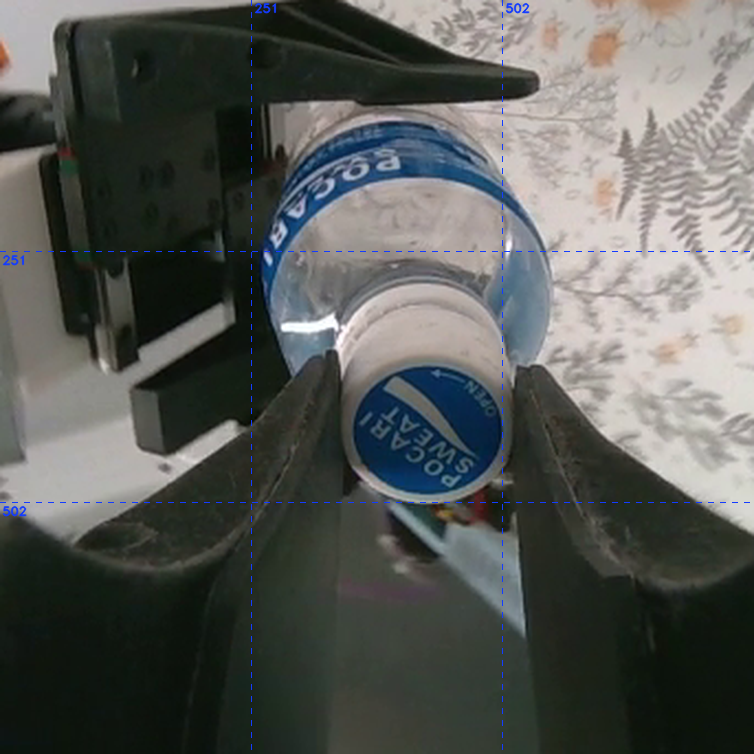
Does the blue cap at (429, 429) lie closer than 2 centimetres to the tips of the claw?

no

